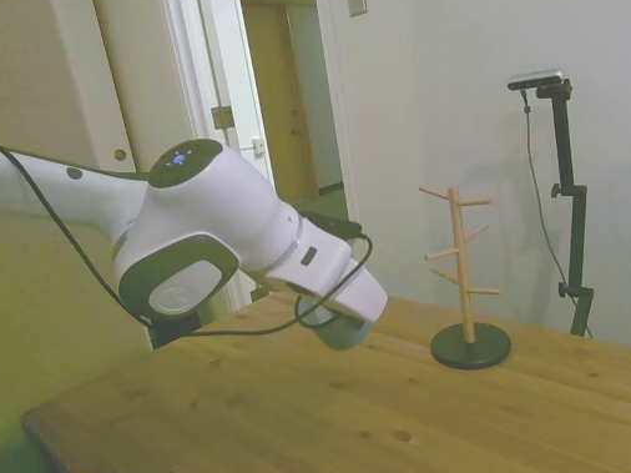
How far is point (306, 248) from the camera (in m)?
0.509
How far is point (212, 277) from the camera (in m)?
0.458
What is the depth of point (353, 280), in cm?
51.1
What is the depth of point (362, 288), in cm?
51.7
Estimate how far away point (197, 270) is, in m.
0.446
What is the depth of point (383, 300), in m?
0.541
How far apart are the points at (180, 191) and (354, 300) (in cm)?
20.4
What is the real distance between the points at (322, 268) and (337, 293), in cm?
3.2
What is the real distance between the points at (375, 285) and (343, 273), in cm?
4.1
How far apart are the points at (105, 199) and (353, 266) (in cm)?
26.7
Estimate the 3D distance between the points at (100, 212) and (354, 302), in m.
0.282
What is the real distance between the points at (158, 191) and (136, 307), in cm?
11.4
